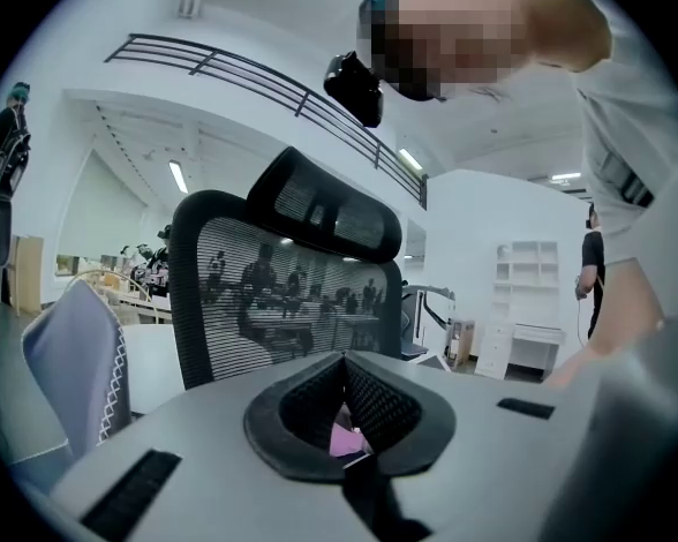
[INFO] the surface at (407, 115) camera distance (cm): 306
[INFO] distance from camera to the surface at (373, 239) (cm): 37
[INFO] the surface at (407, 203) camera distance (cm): 271
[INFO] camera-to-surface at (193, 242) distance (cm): 17
